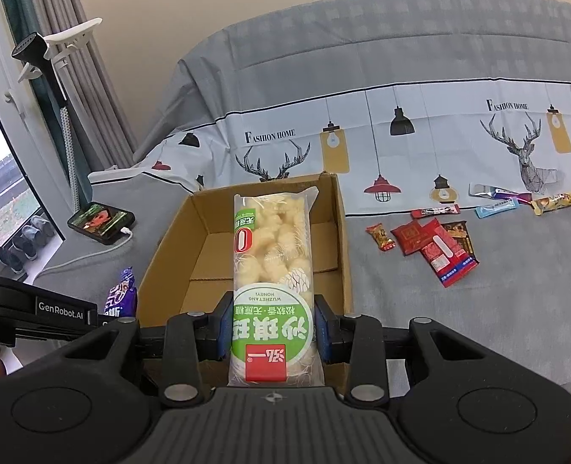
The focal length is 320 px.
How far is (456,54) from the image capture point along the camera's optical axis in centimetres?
60.7

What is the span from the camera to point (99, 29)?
0.87 metres

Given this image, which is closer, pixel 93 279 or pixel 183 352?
pixel 183 352

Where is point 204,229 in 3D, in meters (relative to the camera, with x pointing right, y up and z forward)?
(-0.166, 0.004, 0.640)

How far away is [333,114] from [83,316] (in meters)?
0.70

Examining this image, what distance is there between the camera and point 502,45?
0.56 meters

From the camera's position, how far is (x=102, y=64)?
95.3 cm

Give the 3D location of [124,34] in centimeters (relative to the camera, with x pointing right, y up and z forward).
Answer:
(-57.7, 71.6, 87.7)

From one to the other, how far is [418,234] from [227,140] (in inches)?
20.80

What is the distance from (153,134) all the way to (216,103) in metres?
0.22

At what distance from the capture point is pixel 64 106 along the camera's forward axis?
722 mm

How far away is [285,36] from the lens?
702 millimetres

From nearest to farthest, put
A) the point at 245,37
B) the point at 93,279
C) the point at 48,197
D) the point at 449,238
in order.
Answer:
the point at 93,279 < the point at 449,238 < the point at 245,37 < the point at 48,197

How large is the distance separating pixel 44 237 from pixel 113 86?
69.19 inches

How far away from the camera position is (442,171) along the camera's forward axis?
0.64 metres

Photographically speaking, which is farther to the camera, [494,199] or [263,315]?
[494,199]

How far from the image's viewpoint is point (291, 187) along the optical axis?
573 millimetres

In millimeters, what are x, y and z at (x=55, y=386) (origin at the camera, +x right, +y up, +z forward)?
(-48, -33, 48)

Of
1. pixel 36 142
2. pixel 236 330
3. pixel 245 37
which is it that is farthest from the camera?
pixel 36 142

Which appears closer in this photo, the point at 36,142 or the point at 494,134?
the point at 494,134

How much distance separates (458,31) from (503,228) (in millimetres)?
500

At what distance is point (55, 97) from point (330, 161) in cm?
82.3

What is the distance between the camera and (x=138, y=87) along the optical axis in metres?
1.02
